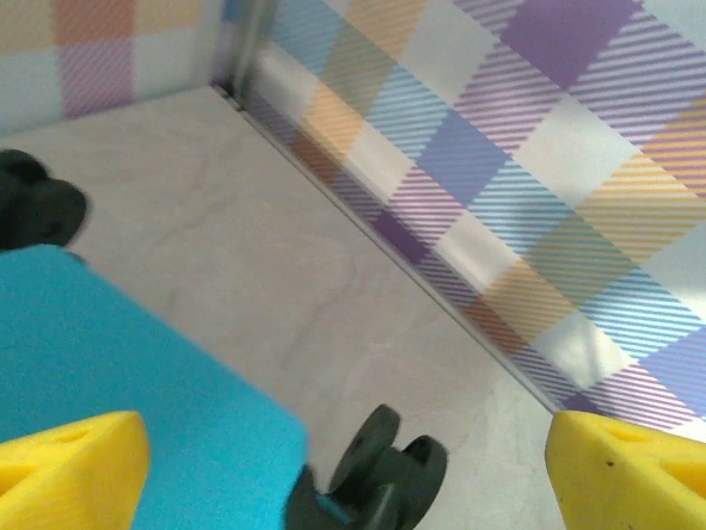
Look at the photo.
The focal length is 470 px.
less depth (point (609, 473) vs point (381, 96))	point (609, 473)
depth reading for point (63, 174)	46.8 cm
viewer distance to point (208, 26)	59.6 cm
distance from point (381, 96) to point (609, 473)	56.5 cm
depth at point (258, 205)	55.1 cm
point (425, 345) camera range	53.0 cm
